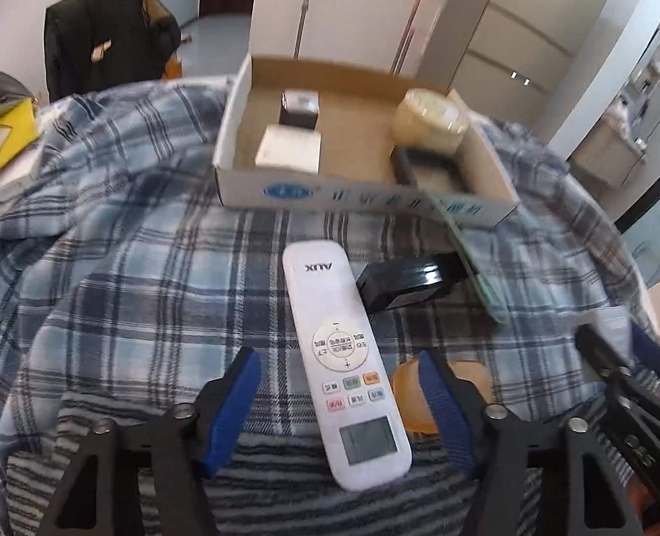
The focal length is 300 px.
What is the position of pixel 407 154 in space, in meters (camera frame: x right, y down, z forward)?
(0.068, -0.100, 0.243)

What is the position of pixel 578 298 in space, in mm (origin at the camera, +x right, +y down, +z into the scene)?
(257, 30, 229)

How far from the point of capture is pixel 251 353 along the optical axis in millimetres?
107

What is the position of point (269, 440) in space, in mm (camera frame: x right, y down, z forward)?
(-30, 83, 124)

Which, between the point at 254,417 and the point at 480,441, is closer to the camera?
the point at 480,441

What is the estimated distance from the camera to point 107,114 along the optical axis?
8.54 inches

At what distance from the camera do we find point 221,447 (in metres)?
0.068

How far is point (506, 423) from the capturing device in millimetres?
64

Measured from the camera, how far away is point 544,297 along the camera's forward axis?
0.721 feet

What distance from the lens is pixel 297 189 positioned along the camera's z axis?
188mm

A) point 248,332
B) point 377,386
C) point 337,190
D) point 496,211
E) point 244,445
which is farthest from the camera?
point 496,211

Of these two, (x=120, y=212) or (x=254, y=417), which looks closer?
(x=254, y=417)

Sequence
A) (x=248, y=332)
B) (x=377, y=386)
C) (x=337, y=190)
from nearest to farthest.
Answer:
(x=377, y=386) → (x=248, y=332) → (x=337, y=190)

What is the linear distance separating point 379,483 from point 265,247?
0.155m

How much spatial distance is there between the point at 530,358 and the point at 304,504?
0.631 feet

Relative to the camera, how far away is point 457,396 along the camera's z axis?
0.080m

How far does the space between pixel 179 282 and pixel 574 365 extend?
1.044ft

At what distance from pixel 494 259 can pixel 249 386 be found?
0.220 metres

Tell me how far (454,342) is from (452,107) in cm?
23.2

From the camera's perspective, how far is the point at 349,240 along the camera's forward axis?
20.8 cm

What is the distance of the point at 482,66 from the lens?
926 millimetres

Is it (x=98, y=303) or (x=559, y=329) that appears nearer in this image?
(x=98, y=303)

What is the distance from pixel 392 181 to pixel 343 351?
0.522 ft
